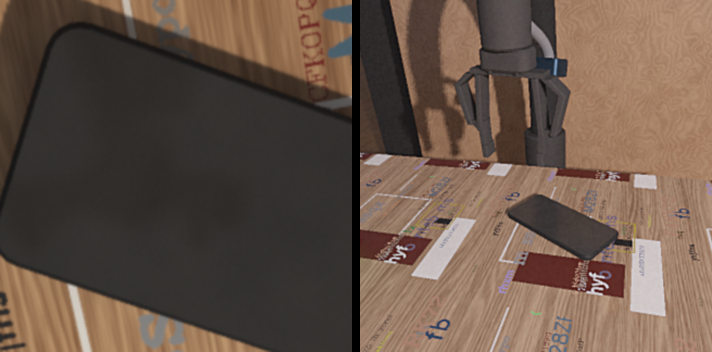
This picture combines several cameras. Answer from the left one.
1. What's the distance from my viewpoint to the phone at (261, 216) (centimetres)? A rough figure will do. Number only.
19
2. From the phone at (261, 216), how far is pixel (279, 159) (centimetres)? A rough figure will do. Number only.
2
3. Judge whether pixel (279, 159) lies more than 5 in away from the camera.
Yes
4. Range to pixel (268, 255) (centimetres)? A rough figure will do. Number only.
20
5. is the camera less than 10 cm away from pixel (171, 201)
No
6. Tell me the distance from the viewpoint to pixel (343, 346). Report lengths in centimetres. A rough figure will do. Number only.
20
